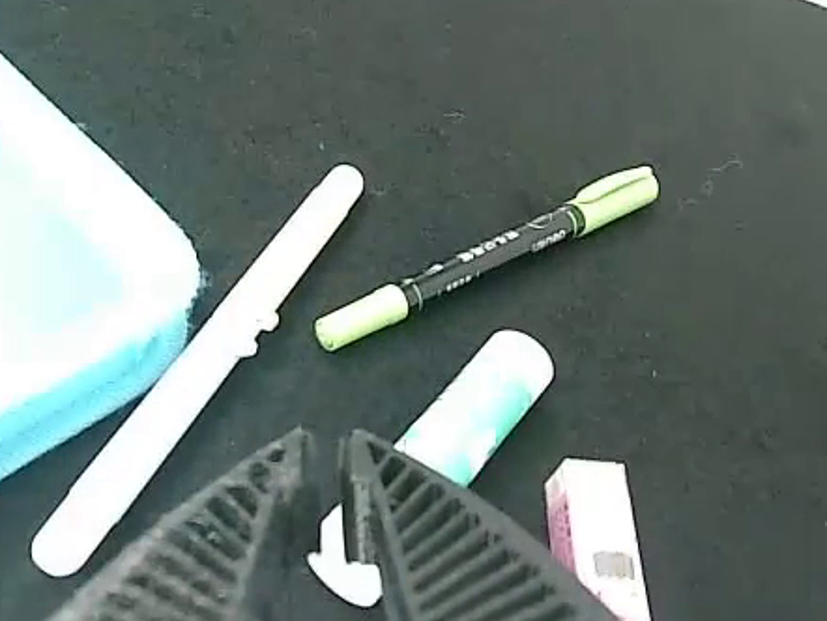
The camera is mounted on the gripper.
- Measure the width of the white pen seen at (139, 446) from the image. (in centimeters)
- 1.2 cm
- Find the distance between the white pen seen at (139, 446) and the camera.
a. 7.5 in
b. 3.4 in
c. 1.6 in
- a. 7.5 in
